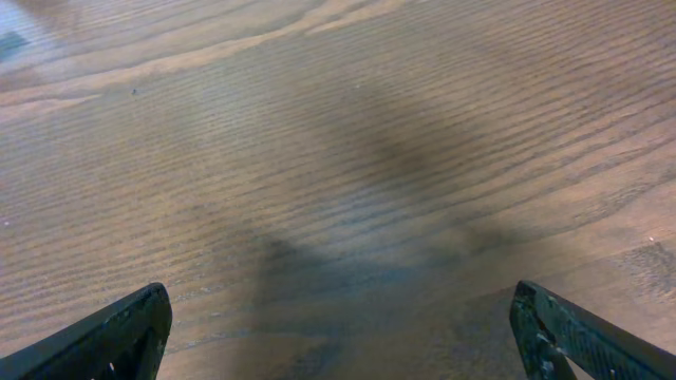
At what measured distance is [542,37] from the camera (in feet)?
0.639

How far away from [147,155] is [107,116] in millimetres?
49

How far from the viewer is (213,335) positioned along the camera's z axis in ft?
0.464

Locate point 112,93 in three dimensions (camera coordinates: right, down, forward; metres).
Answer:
(-0.145, -0.062, 0.221)

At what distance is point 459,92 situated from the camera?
0.184 m

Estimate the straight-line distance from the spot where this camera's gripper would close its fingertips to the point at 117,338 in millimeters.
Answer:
52

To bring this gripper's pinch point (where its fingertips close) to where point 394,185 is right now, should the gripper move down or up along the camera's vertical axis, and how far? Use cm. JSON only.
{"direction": "up", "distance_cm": 3.6}

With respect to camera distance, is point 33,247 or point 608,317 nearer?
point 608,317

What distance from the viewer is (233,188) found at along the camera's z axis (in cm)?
17.4

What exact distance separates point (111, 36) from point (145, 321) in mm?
251

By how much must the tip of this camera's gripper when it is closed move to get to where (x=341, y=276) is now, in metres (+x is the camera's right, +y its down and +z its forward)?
(0.003, 0.002, 0.051)

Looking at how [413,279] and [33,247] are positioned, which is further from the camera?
[33,247]

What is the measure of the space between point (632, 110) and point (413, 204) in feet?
0.387

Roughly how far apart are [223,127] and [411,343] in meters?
0.146

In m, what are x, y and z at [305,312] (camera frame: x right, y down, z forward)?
(-0.012, 0.051, 0.141)

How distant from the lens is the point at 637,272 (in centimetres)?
13.1

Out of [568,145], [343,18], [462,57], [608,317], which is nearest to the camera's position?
[608,317]

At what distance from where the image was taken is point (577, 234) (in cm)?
14.1

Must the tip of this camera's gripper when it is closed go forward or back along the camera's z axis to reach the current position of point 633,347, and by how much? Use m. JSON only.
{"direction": "back", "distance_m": 0.034}

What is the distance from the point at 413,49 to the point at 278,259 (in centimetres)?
14.5

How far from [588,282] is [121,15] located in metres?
0.340

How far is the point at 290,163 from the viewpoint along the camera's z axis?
176mm

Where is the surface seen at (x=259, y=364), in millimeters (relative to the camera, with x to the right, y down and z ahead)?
(-30, 69, 134)

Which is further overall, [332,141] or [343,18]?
[343,18]

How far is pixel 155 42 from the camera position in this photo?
24.0 centimetres

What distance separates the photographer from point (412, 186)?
0.161 m

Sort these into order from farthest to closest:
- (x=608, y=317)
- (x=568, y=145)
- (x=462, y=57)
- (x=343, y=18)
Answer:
(x=343, y=18) > (x=462, y=57) > (x=568, y=145) > (x=608, y=317)
